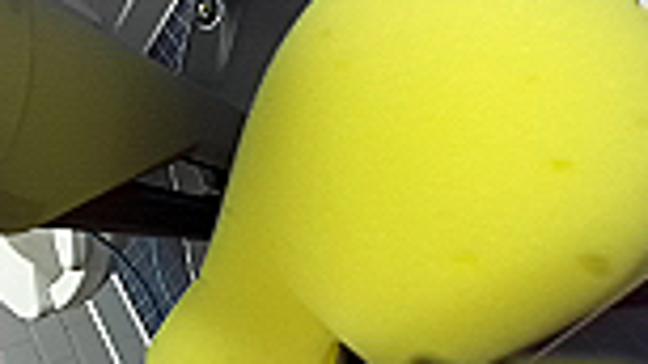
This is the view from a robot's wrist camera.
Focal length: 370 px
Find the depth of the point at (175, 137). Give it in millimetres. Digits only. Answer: 161
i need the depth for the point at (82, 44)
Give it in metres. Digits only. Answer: 0.117
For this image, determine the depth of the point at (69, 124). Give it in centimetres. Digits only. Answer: 11.6
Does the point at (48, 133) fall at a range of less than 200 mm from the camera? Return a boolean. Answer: true
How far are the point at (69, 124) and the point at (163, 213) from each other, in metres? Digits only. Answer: 0.072
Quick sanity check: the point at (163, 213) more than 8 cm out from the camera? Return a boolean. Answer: true
